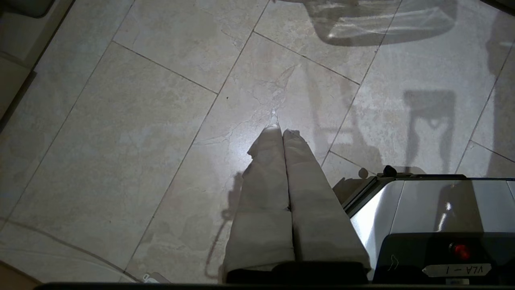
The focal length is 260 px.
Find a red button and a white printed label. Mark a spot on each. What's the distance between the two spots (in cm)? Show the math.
Red button: pixel (461, 249), depth: about 44.6 cm
White printed label: pixel (456, 269), depth: about 44.9 cm
Gap in the image plane: about 3.6 cm
Depth gap = 44.9 - 44.6 = 0.3 cm
Straight-line distance = sqrt(gap in the image plane^2 + depth gap^2) = sqrt(3.6^2 + 0.3^2) = 3.6 cm
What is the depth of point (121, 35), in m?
0.730
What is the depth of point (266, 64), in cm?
72.9
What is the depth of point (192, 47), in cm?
73.2
